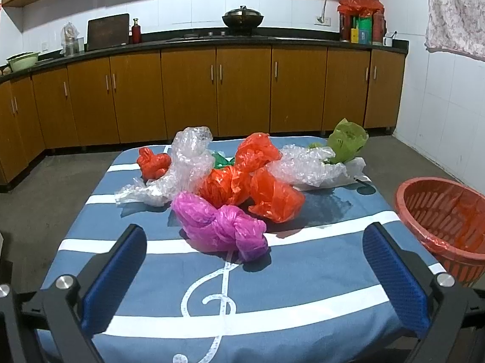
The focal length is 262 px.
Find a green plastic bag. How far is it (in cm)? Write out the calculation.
Position in the image: (347, 138)
Edge pixels: (329, 135), (358, 153)
Size in the image = √((358 − 329)² + (153 − 135)²) = 34 px
True size ≈ 6.3 cm
Depth = focal length × true size ÷ size in the image = 262 × 6.3 ÷ 34 = 48.5 cm
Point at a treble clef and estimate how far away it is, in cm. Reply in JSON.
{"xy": [224, 323], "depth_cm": 22.7}
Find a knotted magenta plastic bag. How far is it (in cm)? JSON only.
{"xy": [222, 226], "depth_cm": 30.3}
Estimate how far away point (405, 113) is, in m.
1.947
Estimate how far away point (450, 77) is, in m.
1.380
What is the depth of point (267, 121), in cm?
189.7
